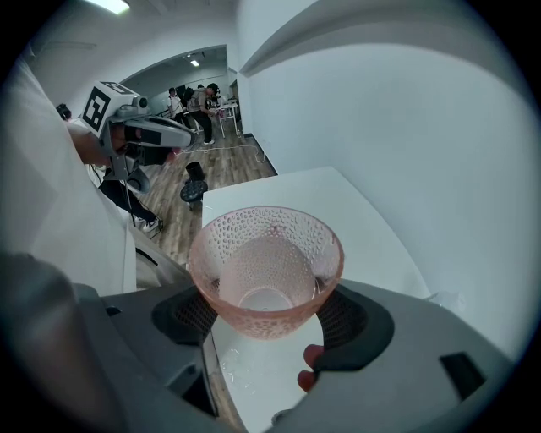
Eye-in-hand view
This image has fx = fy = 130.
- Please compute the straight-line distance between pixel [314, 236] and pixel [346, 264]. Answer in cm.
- Roughly 29.1 centimetres.
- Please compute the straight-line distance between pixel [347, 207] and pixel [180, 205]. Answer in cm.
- Roughly 186.4 centimetres.
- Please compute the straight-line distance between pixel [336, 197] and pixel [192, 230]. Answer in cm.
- Roughly 141.3 centimetres.
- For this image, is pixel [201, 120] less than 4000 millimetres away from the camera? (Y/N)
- Y
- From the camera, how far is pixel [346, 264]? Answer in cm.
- 29.2 centimetres, roughly.
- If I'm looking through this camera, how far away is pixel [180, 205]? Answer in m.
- It's roughly 1.545 metres from the lens.
